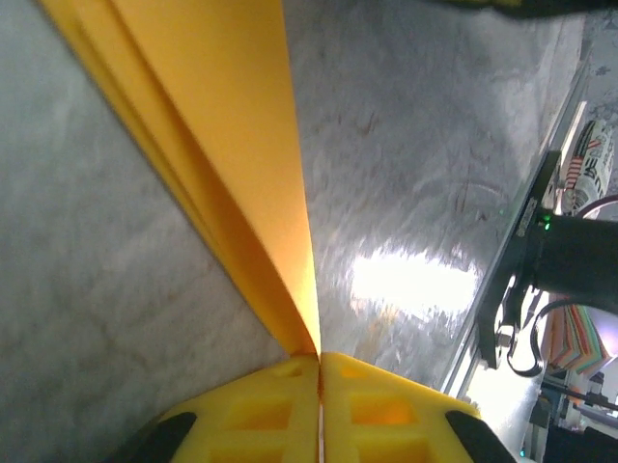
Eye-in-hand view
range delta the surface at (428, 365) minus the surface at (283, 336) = 9.2 cm
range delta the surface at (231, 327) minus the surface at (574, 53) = -27.5 cm
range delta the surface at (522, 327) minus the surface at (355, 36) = 18.9 cm
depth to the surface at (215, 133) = 6.3 cm
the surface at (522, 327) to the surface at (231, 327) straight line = 27.2 cm
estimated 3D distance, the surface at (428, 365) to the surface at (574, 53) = 34.6 cm
